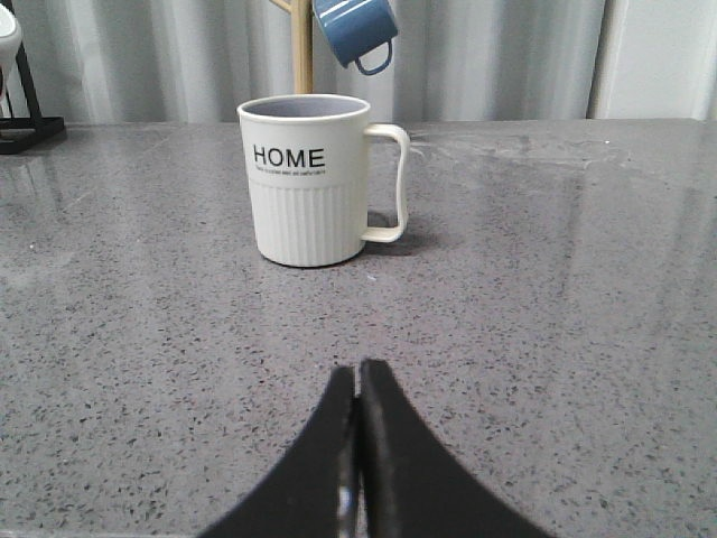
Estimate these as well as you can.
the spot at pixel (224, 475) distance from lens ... 0.194 metres
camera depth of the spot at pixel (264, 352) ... 0.262 metres
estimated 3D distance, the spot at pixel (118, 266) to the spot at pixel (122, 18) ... 0.473 metres
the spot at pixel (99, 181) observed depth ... 0.527 metres
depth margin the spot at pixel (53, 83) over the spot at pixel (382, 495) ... 0.655 metres
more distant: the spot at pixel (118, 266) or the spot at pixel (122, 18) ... The spot at pixel (122, 18)
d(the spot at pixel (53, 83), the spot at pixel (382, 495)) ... 0.814 metres
